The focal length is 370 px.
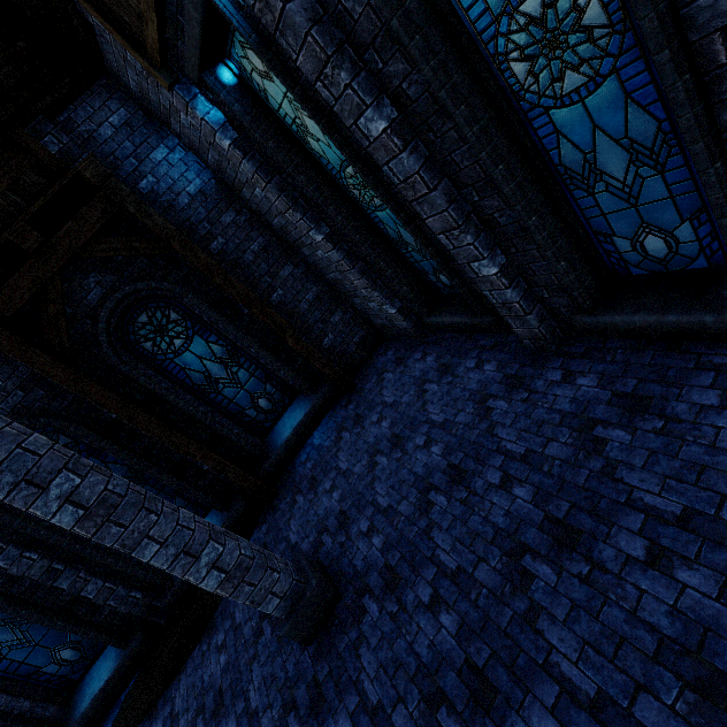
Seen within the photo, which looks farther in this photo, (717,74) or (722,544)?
(722,544)

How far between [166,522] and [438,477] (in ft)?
10.8

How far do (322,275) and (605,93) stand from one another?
20.0 feet

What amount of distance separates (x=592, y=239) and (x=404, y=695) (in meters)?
4.84

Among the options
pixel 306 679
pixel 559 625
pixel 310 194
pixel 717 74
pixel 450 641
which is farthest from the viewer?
pixel 310 194

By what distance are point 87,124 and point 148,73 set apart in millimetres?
1818

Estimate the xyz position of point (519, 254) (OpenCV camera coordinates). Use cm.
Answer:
(176, -123, 417)

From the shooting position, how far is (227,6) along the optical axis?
143 inches

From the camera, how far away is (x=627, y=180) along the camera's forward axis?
3.03 m

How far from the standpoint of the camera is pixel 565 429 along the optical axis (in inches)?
161

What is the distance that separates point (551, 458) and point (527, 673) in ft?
6.31

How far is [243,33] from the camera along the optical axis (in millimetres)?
3756

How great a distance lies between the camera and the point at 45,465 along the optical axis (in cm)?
340

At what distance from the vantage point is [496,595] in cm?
353

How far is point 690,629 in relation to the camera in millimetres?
2514

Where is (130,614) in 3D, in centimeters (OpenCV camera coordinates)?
(-453, 489, 716)

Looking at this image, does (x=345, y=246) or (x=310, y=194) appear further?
(x=345, y=246)

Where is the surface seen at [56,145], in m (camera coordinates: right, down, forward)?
(-4.99, -3.55, 5.97)

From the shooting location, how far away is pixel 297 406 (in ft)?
27.5

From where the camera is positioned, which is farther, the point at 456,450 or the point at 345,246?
the point at 345,246

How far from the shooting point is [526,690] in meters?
2.93

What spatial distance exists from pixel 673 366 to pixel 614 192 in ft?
6.02

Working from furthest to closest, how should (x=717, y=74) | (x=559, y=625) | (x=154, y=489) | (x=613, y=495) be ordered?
1. (x=154, y=489)
2. (x=613, y=495)
3. (x=559, y=625)
4. (x=717, y=74)
